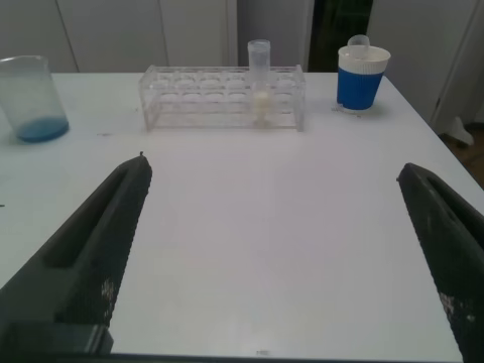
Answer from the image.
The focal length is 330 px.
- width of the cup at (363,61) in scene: 0.06m.
